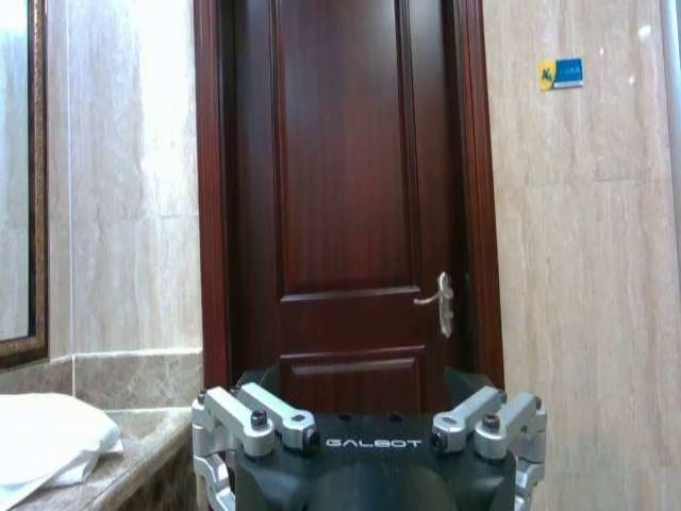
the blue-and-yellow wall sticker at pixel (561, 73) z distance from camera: 964 millimetres
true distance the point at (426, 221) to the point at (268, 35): 647 millimetres
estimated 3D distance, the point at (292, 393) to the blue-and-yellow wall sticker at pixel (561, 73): 1023 millimetres
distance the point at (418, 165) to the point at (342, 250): 299 millimetres
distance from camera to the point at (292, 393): 1025 millimetres
